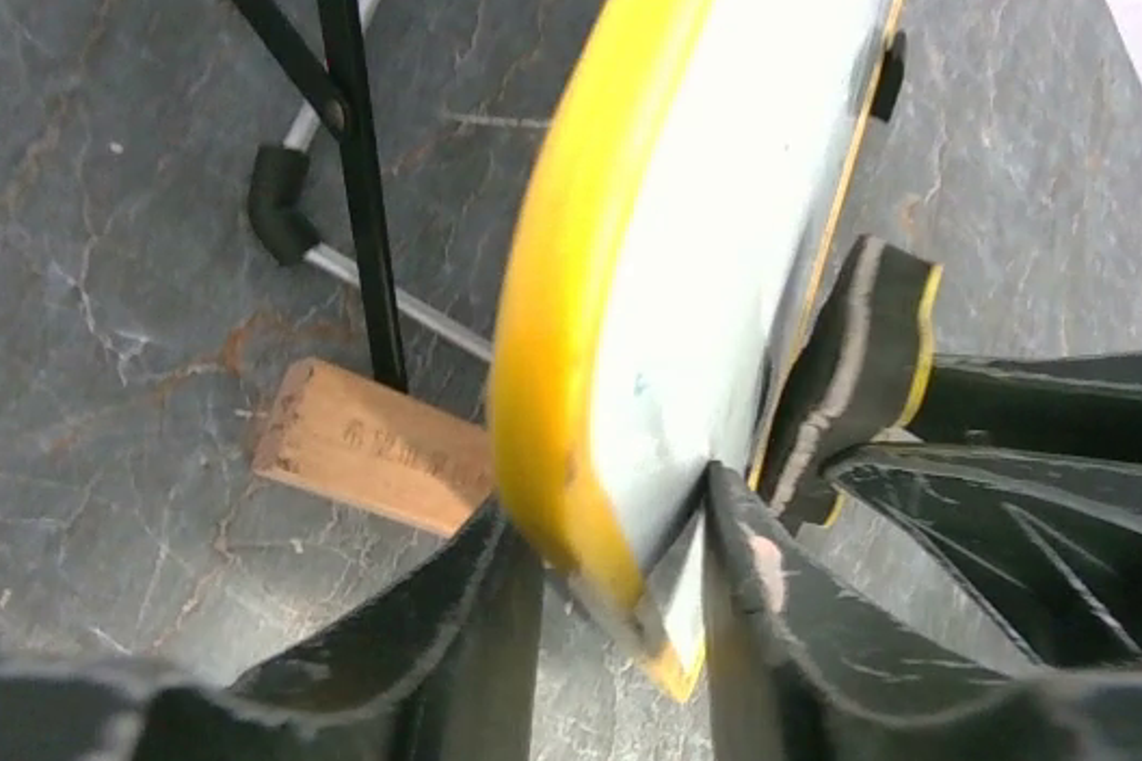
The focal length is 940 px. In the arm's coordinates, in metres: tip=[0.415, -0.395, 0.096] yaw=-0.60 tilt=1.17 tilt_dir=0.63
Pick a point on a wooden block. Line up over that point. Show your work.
Wooden block: at (357, 444)
Where the gripper would land: (421, 501)
Error right in the image: about -0.016 m
Error up in the image: about 0.012 m
Image right, in the arm's axes = (cos(yaw), sin(yaw)) = (cos(-0.60), sin(-0.60)) = (0.825, -0.565)
Image up, in the arm's axes = (-sin(yaw), cos(yaw)) = (0.565, 0.825)
Move = error right * image right + error up * image up = -0.016 * (0.825, -0.565) + 0.012 * (0.565, 0.825) = (-0.006, 0.019) m
New position = tip + move = (0.415, -0.395) + (-0.006, 0.019) = (0.409, -0.376) m
Distance to move = sqrt((-0.006)^2 + 0.019^2) = 0.01992 m
Lined up already (within 0.02 m)? 0.01992 < 0.02, so yes
